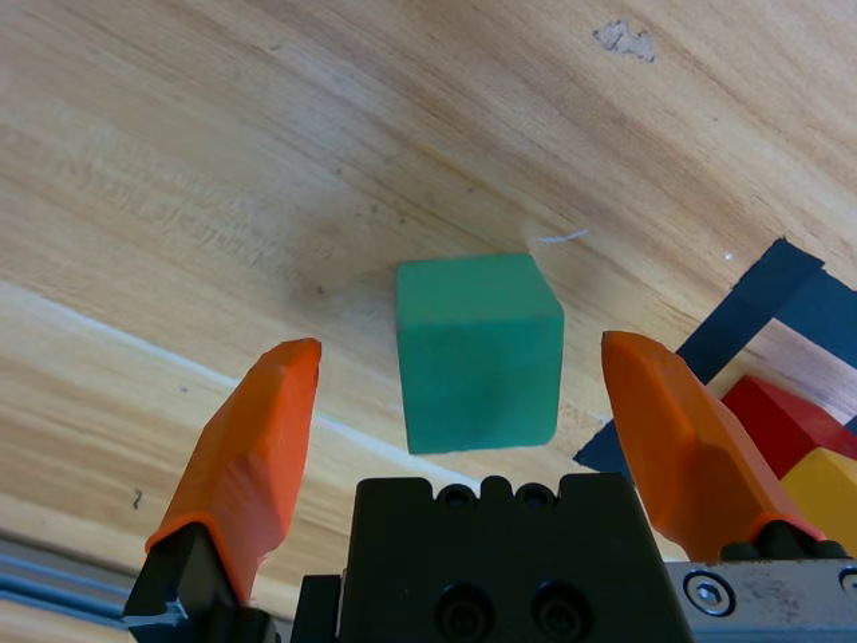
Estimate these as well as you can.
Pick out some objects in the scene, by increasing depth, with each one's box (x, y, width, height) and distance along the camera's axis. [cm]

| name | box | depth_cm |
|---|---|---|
| green cube | [396, 255, 168, 199] | 12.6 |
| yellow block | [782, 447, 75, 109] | 14.3 |
| red block | [723, 376, 134, 104] | 16.6 |

